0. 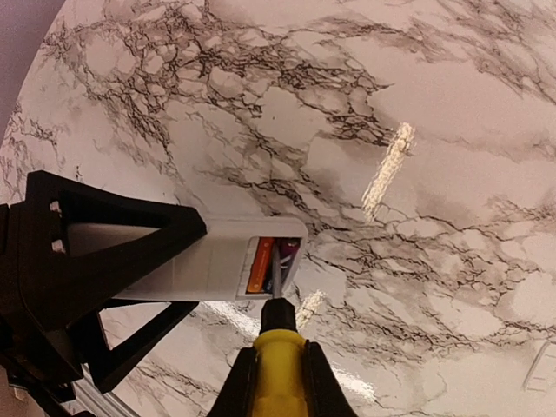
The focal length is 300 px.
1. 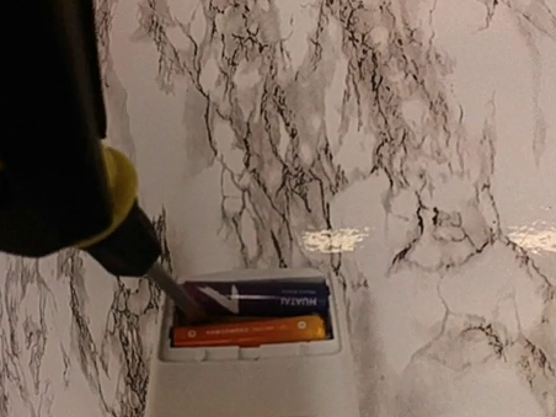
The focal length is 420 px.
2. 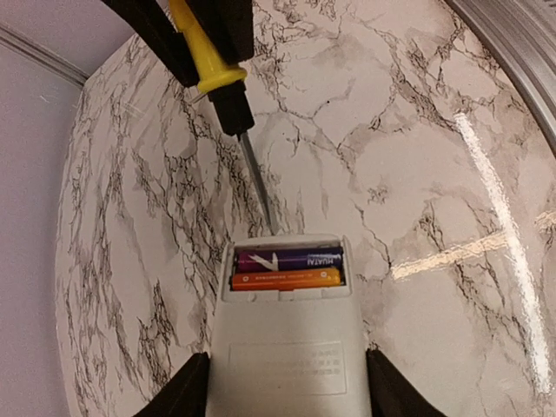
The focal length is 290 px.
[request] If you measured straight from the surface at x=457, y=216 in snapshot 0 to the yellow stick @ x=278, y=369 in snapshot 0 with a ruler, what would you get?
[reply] 18.4 cm
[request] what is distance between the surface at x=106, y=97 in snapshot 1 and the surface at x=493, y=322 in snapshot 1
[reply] 27.5 cm
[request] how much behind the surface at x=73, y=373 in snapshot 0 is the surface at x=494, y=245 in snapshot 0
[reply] 9.2 cm
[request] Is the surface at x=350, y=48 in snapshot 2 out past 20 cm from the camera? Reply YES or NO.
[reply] YES
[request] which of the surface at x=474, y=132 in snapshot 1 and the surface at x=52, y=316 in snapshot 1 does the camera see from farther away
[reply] The surface at x=52, y=316 in snapshot 1
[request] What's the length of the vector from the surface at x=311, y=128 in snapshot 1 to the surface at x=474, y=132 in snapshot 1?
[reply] 7.4 cm
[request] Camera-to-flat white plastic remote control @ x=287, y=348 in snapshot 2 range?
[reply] 8.9 cm
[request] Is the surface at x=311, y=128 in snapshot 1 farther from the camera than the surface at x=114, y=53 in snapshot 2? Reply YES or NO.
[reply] NO
